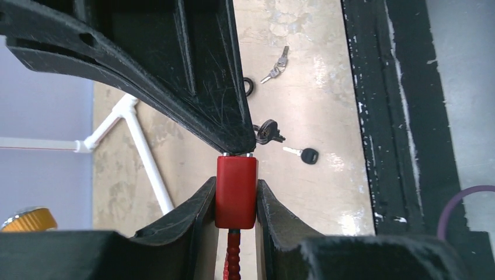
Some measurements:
> Would you mind estimating how wide the red padlock at (236, 167) is?
17 mm
> Can u tell how long the red padlock at (236, 167) is
A: 30 mm
B: 14 mm
A
> Work out whether the red padlock at (236, 167) or the small silver key at (275, 71) is the more distant one.
A: the small silver key
B: the red padlock
A
